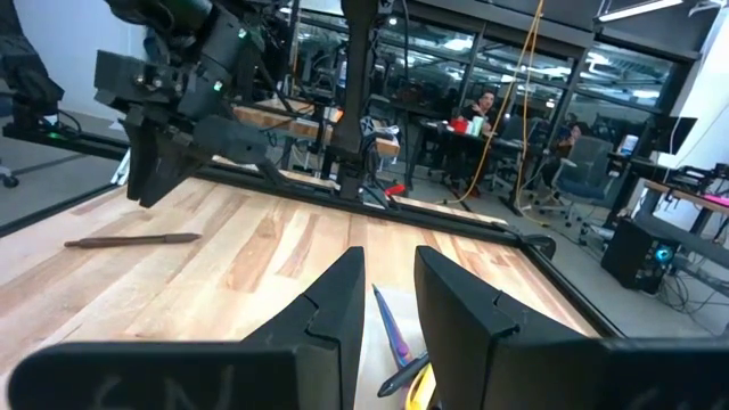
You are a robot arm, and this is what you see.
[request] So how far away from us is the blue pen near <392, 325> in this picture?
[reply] Close to 35.7 cm.
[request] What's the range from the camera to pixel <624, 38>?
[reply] Depth: 391.4 cm.
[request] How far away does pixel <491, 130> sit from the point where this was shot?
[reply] Somewhere near 389.3 cm.
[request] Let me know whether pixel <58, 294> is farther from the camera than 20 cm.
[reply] yes
